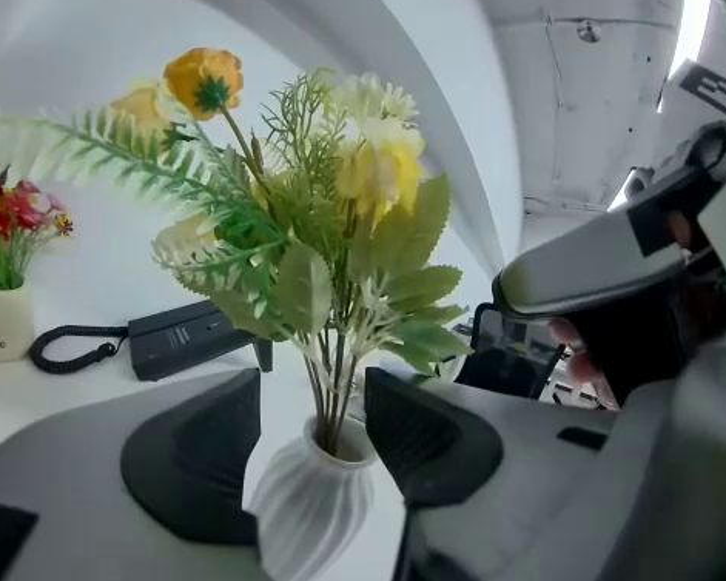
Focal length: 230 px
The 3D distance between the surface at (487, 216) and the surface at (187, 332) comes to 1.504 meters.
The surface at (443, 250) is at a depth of 1.166 meters.
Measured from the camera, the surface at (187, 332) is 0.250 meters away.
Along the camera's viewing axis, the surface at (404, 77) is 0.467 meters out.
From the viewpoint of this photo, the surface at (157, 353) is 0.204 meters away.
